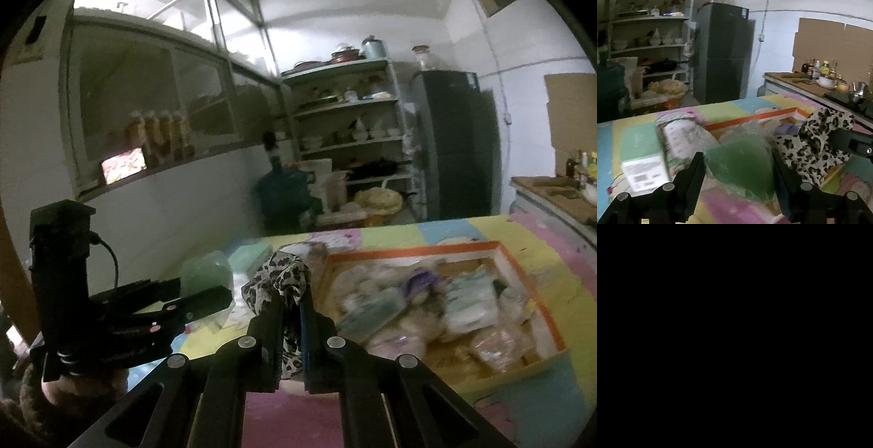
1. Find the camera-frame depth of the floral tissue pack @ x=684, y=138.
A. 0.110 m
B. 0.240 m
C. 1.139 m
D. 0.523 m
B. 0.240 m
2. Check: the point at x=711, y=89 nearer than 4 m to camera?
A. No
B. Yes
B. Yes
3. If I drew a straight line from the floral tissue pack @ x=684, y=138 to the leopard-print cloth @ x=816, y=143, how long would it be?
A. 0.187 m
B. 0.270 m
A. 0.187 m
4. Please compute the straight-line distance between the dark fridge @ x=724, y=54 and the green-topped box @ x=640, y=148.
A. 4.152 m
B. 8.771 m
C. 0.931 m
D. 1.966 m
D. 1.966 m
